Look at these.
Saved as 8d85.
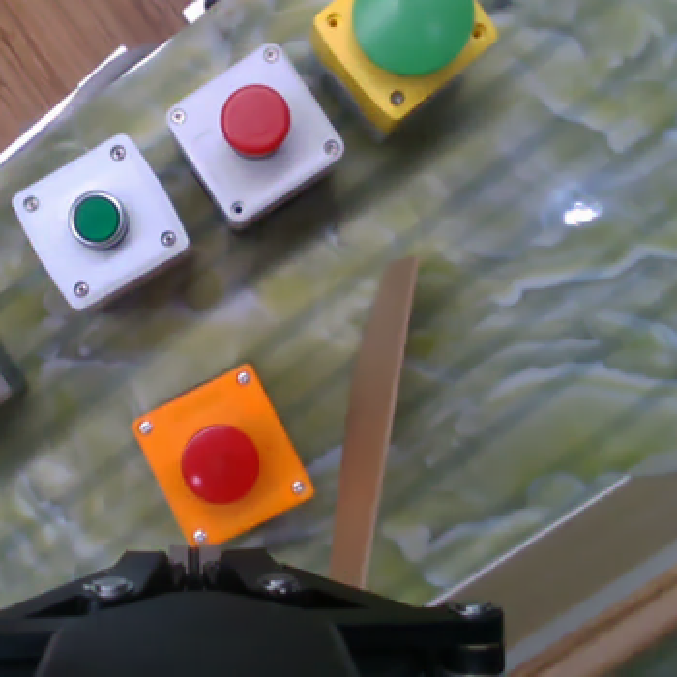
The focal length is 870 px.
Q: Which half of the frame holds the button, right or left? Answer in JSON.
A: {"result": "left"}
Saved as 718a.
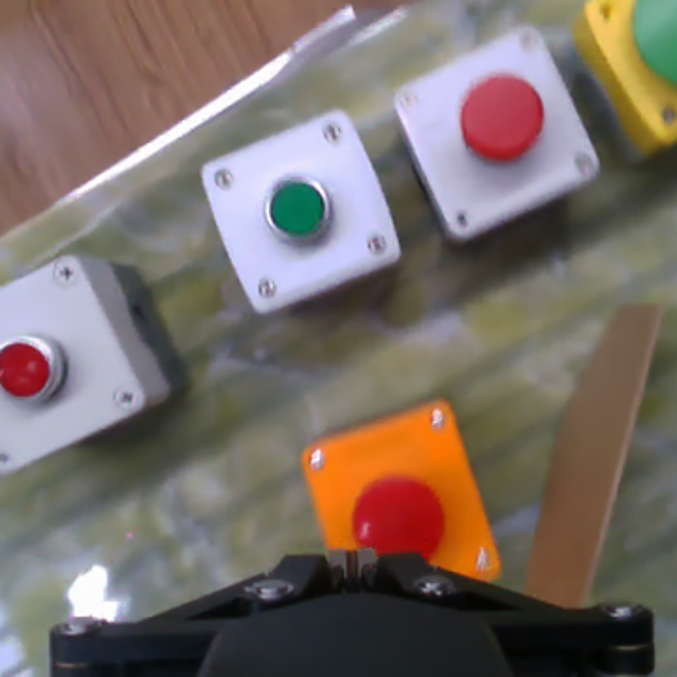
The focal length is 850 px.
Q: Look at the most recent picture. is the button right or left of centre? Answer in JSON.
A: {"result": "right"}
